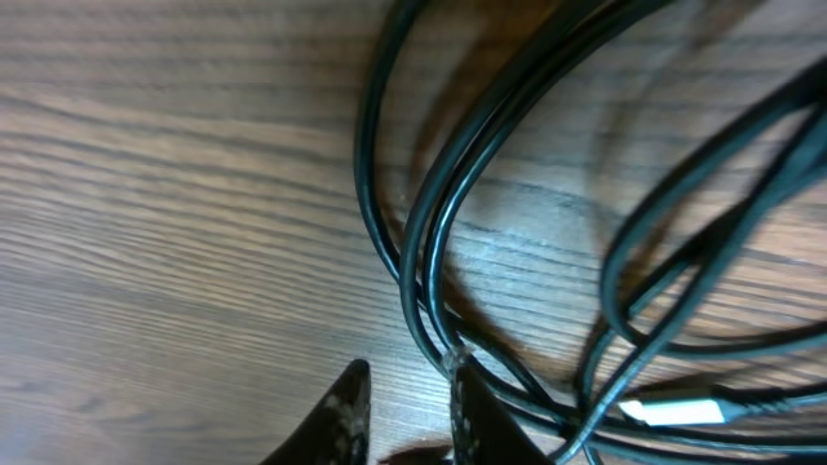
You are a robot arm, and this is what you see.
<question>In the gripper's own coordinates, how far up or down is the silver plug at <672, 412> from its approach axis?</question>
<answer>down: 0.037 meters</answer>
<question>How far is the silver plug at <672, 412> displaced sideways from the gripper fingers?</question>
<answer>right: 0.083 meters</answer>
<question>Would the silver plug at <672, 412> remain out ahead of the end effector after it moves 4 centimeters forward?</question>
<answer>no</answer>
